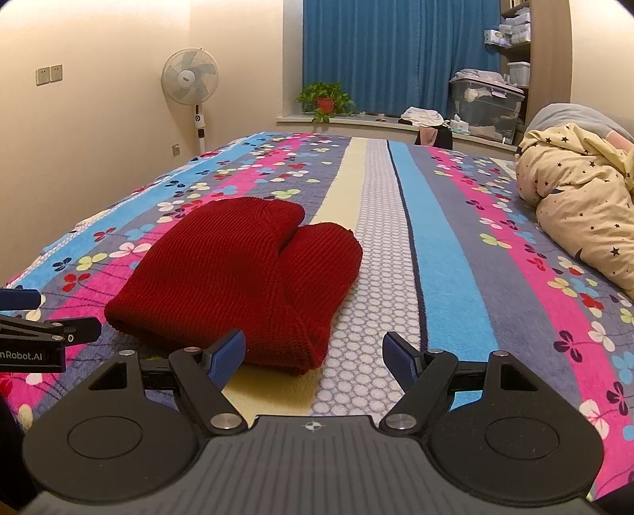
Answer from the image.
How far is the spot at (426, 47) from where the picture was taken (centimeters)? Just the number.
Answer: 193.3
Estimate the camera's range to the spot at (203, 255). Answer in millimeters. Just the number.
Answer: 316
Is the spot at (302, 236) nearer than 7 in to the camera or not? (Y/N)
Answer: N
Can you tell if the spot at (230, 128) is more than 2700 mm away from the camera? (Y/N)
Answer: N
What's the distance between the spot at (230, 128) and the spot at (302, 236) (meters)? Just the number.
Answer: 2.035
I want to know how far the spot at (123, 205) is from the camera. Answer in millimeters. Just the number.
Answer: 677
